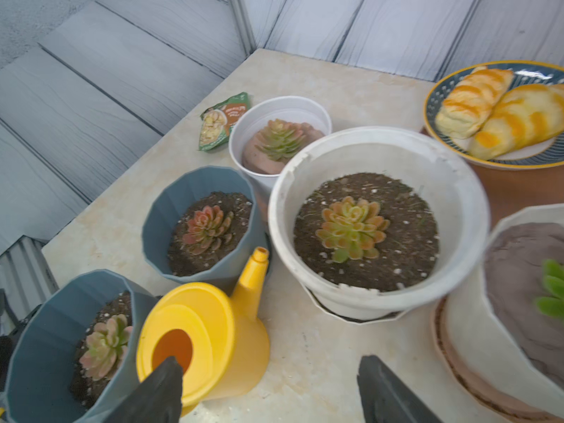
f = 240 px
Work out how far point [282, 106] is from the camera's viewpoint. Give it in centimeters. That's 34 centimeters.
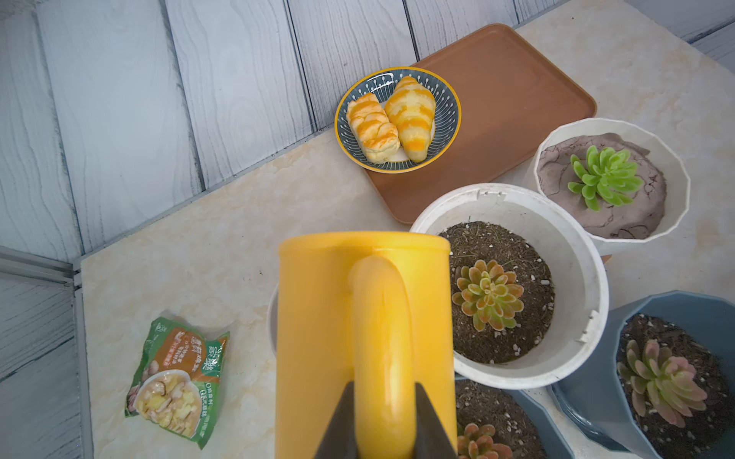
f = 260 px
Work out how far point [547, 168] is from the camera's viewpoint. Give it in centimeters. That's 28 centimeters.
